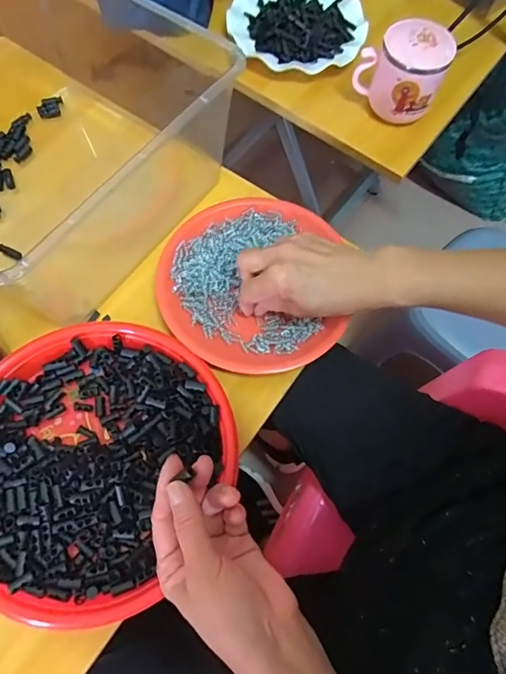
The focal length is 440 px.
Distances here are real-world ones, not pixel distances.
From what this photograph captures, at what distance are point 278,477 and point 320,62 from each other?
2.219 ft

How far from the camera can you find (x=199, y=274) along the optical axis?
44.7 centimetres

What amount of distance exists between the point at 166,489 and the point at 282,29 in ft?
1.878

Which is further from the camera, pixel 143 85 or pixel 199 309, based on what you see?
pixel 143 85

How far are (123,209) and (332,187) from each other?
61.9 cm

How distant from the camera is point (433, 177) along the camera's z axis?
3.444 feet

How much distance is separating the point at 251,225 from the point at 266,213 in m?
0.023

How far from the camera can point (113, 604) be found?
341mm

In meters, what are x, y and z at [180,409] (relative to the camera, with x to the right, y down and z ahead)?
(-0.065, 0.065, 0.392)

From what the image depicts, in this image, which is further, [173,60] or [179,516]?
[173,60]

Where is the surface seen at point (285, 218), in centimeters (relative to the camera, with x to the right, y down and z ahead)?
(3.5, -12.8, 47.4)

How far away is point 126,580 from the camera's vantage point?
34.4 cm

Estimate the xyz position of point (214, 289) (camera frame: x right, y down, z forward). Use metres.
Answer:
(-0.039, -0.048, 0.449)

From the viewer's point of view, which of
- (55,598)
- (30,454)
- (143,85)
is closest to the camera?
(55,598)

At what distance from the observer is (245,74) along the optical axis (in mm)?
570

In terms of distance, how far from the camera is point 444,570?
33.5cm

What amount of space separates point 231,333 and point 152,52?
429 mm

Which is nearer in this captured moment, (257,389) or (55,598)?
(55,598)

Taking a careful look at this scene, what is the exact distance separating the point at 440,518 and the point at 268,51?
0.573 metres

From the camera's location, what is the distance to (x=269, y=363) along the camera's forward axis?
1.349ft

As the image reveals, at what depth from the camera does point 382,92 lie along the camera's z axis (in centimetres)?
51.9

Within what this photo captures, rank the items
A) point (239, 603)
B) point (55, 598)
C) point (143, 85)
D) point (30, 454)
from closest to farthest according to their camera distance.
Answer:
point (239, 603)
point (55, 598)
point (30, 454)
point (143, 85)

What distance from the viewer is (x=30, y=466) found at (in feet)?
1.225
